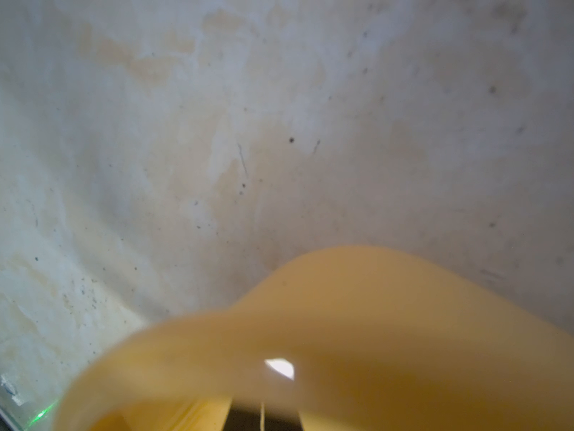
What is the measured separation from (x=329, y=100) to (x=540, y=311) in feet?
0.252

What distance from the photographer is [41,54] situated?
0.105m

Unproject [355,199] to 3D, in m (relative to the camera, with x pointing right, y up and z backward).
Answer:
(0.021, 0.004, -0.077)

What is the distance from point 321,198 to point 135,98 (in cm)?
8.4

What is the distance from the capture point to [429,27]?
65 millimetres

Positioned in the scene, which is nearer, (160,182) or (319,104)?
(319,104)

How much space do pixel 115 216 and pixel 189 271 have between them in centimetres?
4.8

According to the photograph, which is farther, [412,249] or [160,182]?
[160,182]

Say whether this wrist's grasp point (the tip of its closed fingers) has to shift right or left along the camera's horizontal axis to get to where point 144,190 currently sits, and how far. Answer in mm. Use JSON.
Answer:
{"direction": "left", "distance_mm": 55}

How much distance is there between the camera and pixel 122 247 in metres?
0.113

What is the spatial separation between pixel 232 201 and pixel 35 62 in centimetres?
11.9

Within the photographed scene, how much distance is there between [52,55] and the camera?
0.103 m

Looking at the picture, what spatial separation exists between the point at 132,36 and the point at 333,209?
0.097 meters

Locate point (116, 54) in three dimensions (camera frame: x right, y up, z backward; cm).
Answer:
(-6.9, 6.0, -9.3)

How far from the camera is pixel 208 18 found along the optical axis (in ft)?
0.263

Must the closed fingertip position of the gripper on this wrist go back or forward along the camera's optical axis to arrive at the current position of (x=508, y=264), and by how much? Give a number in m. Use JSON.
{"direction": "back", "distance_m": 0.023}

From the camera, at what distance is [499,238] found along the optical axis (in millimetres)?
69

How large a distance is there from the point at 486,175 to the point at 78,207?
169mm

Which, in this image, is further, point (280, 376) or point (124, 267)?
point (124, 267)

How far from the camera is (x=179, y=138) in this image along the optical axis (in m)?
0.092

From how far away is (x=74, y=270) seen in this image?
0.129 m

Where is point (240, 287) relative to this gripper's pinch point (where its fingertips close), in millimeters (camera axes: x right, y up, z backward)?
(-10, 28, -3)

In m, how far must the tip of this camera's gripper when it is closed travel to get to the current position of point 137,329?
0.078

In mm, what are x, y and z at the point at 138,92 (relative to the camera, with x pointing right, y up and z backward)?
(-60, 46, -93)

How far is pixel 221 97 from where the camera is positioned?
0.084m
